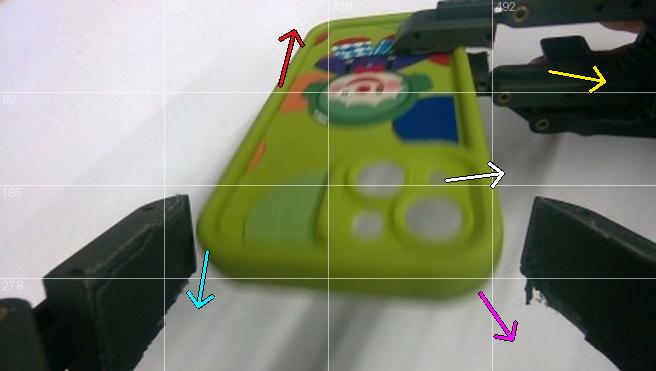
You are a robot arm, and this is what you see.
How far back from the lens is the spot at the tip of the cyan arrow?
168 mm
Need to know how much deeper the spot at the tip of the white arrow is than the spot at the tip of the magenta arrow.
44 mm
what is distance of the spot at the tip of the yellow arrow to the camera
149 mm
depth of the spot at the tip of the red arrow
262 mm
